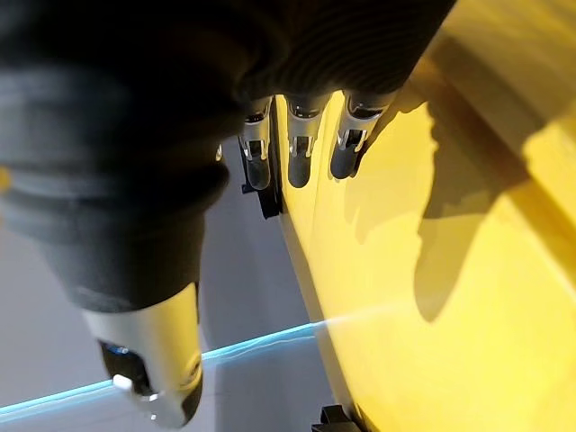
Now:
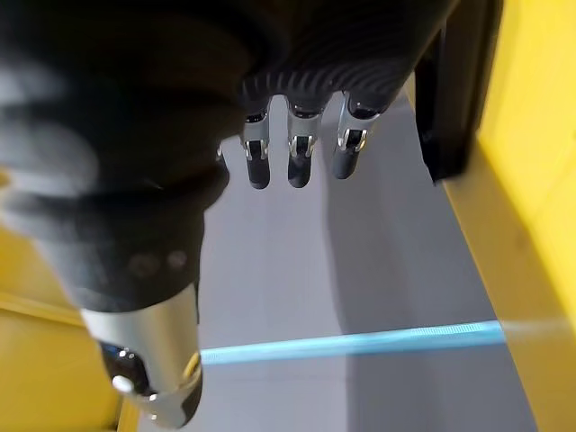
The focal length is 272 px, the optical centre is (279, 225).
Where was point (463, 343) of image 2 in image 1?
[306, 340]
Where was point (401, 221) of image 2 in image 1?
[263, 239]
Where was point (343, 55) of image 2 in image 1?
on the gripper
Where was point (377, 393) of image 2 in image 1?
[239, 398]
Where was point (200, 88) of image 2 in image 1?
on the gripper
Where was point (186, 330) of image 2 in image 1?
on the gripper
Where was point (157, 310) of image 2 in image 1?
on the gripper
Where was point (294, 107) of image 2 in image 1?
on the gripper
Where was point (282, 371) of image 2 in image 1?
hidden
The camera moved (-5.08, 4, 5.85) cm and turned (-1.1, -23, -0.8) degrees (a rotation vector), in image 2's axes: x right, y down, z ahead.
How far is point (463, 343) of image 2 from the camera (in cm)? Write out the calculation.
Match in image 1: (306, 340)
Lens distortion: small
With the camera's turn undone = (306, 340) rotated by (1.1, 23, 0.8) degrees = (425, 350)
Shift in x = 425 − 463 = -38 px
Pixels from centre = 425 − 279 = 146 px
Depth = (focal length × move right − pixels from centre × move ahead) / shift = (272 × (-5.08) − 146 × 5.85) / (-38) = (-1381.76 − 854.1) / (-38) = -2235.86 / (-38) = 58.8 cm
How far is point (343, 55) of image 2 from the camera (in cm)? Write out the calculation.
Match in image 1: it moves with the camera, so can't triangulate
Depth by eye ≈ 6.5 cm
